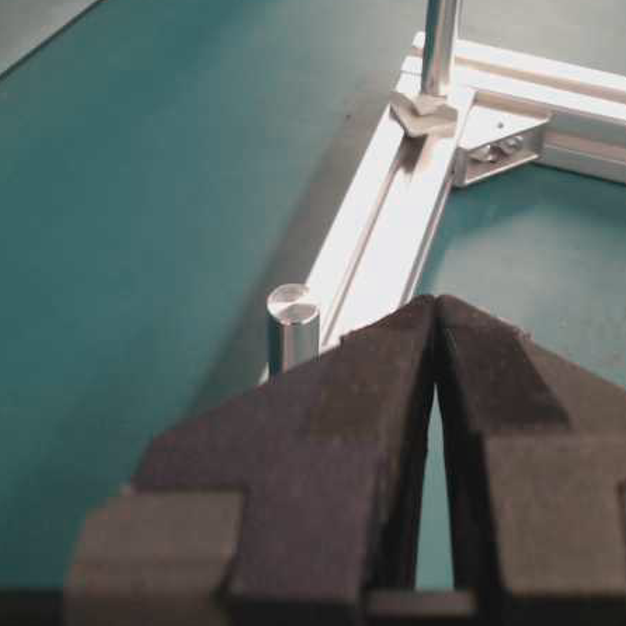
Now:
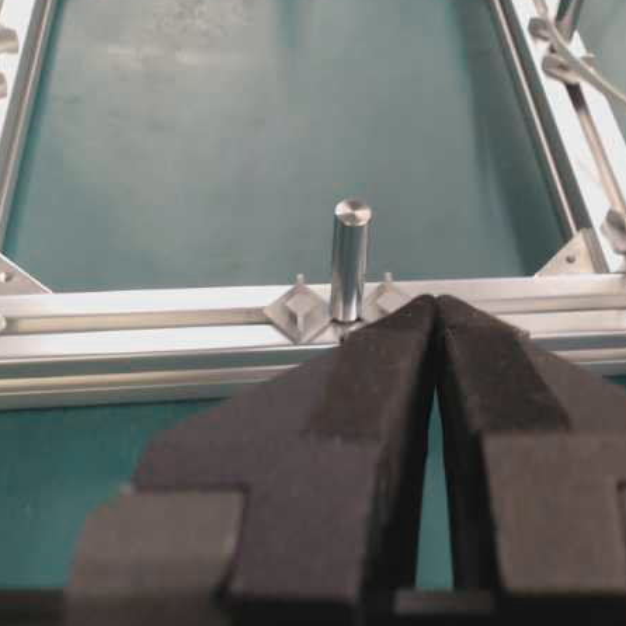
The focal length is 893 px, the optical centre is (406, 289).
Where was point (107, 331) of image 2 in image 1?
out of view
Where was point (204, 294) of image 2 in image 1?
out of view
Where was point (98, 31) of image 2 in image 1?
hidden
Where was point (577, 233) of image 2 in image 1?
out of view
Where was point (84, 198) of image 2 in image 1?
out of view
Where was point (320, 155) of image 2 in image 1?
out of view
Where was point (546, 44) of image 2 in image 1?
out of view
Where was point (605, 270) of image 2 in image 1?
out of view
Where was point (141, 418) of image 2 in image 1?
out of view
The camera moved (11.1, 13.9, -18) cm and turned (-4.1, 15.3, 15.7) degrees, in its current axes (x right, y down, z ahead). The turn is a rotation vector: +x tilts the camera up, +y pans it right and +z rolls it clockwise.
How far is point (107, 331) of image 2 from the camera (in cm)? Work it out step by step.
Same point in image 1: out of view, so can't triangulate
Depth by eye ≈ 31.6 cm
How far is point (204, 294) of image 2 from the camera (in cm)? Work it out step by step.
Same point in image 1: out of view, so can't triangulate
Depth by eye ≈ 32.9 cm
